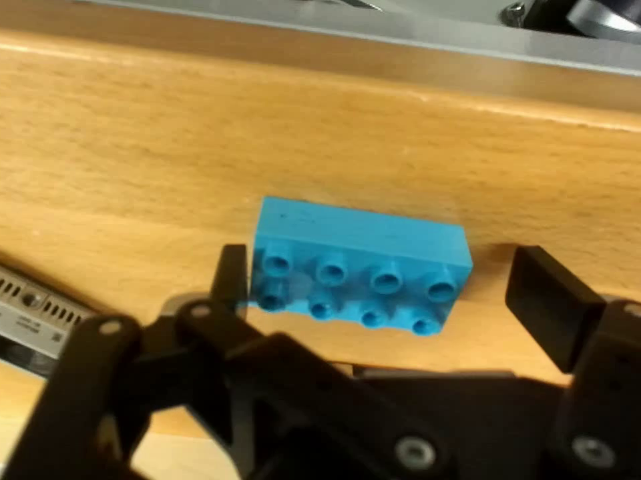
At what distance from the camera does the wooden counter @ [129, 133] appear?
A: 22.0 centimetres B: 14.3 centimetres
B: 14.3 centimetres
What's the depth to the light-blue studded brick @ [362, 233]?
A: 15.0 centimetres B: 8.6 centimetres C: 26.0 centimetres
A: 15.0 centimetres
Is the spot at [417, 307] nearer the camera than the spot at [577, 436] is?
A: Yes B: No
B: No
Quick sanity check: the spot at [238, 157] more than 30 centimetres out from the camera?
A: No B: Yes
A: No
distance camera the spot at [590, 27]
A: 5.2 centimetres B: 24.3 centimetres C: 11.3 centimetres D: 52.3 centimetres
B: 24.3 centimetres
Estimate how far from the lens the spot at [55, 209] is.
A: 24.4 centimetres B: 16.3 centimetres C: 36.6 centimetres D: 54.8 centimetres
B: 16.3 centimetres
I'd like the distance from the camera to the spot at [423, 181].
A: 27.1 centimetres B: 15.2 centimetres
B: 15.2 centimetres
I'd like to know the distance between the wooden counter @ [129, 133] and the light-blue studded brick @ [362, 233].
A: 12.0 centimetres B: 4.8 centimetres C: 7.6 centimetres
C: 7.6 centimetres
